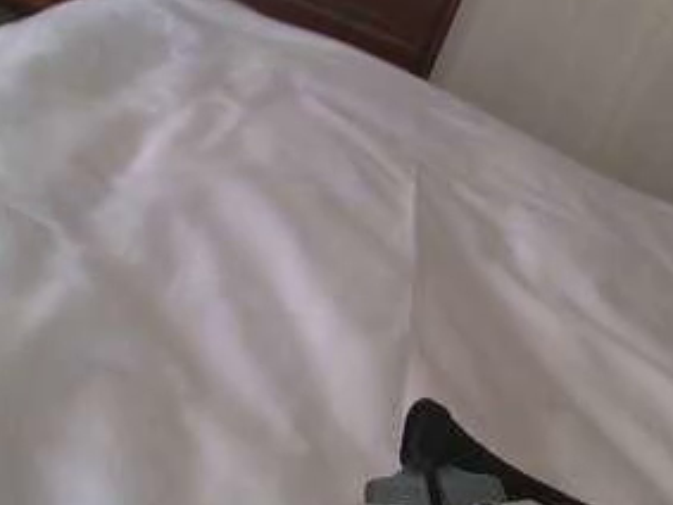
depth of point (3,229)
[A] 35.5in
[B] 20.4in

[B] 20.4in

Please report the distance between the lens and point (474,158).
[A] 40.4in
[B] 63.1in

[A] 40.4in

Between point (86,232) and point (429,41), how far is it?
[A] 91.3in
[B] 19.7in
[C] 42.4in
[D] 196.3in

[A] 91.3in

